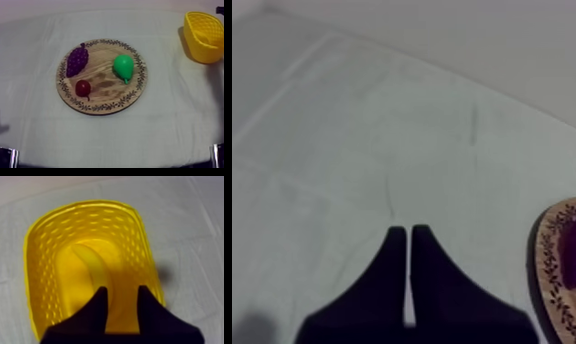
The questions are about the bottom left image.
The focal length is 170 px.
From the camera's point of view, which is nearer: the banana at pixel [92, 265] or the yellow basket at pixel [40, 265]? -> yellow basket
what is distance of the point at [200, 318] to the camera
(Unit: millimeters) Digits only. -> 304
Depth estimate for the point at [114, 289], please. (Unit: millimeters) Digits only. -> 317
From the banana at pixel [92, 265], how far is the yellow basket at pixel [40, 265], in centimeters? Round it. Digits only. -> 10
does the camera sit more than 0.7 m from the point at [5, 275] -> No
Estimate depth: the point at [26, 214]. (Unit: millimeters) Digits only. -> 365
